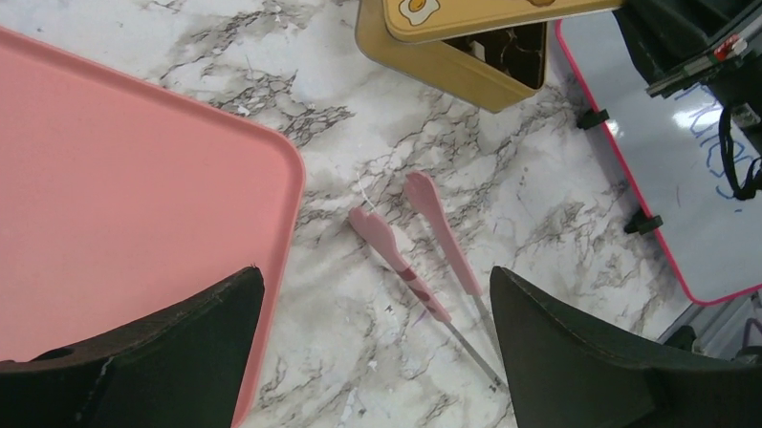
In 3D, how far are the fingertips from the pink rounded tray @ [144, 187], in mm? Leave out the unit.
202
